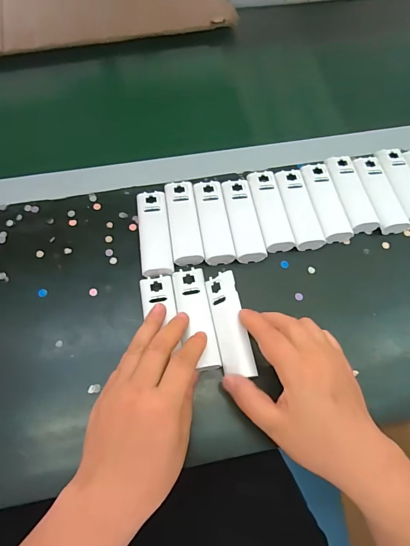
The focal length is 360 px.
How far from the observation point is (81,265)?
1.258ft

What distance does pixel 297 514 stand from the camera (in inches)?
20.22

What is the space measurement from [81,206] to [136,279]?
0.12 meters

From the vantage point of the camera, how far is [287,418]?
280 millimetres

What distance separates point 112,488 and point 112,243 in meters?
0.23

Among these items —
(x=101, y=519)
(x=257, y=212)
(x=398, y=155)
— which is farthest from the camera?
(x=398, y=155)

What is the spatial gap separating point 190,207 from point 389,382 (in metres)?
0.27

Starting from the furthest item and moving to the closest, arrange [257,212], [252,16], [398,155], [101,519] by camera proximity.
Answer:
[252,16] > [398,155] > [257,212] > [101,519]

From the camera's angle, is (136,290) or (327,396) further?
(136,290)

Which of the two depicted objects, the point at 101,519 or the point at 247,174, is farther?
the point at 247,174

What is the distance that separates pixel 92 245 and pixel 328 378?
27.2cm

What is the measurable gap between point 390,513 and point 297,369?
11.9cm

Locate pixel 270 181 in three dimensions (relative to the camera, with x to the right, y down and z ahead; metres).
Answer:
(0.078, -0.110, 0.422)

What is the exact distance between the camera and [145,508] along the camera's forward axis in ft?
0.86

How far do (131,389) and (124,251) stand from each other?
16.3 cm

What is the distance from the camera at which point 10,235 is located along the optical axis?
15.58 inches

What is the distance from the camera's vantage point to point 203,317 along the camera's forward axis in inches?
13.88

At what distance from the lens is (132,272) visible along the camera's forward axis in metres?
0.38

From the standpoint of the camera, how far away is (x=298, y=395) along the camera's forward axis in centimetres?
28.1

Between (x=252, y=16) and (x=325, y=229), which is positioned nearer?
(x=325, y=229)

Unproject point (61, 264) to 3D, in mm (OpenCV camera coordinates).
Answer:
(-156, -9, 382)

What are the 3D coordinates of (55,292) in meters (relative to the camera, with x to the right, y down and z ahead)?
(-0.158, 0.020, 0.371)

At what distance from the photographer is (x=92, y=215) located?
1.337ft
